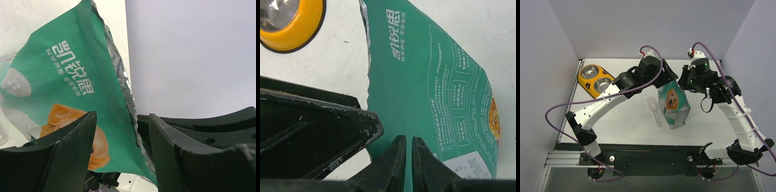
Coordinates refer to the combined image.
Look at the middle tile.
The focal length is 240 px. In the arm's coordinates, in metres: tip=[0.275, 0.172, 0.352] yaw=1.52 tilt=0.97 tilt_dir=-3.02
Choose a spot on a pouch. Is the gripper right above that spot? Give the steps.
Pouch: pixel (446, 84)
Spot straight below the gripper: (452, 133)
Gap right in the picture ~ 0.018 m (as if seen from straight overhead; perspective puts the point's pixel left of the landing spot)
Gap up in the picture ~ 0.046 m
Picture right, in the arm's axes = (cos(yaw), sin(yaw)) = (cos(1.52), sin(1.52)) = (0.051, 0.999)
Picture up, in the arm's axes = (-sin(yaw), cos(yaw)) = (-0.999, 0.051)
Move = gap right * picture right + gap up * picture up = 0.018 * (0.051, 0.999) + 0.046 * (-0.999, 0.051) = (-0.045, 0.020) m
Goal = tip + move = (0.275, 0.172) + (-0.045, 0.020) = (0.230, 0.192) m
Length of the move = sqrt((-0.045)**2 + 0.020**2) = 0.049 m
Lined up (within 0.02 m)? 0.049 >= 0.02, so no
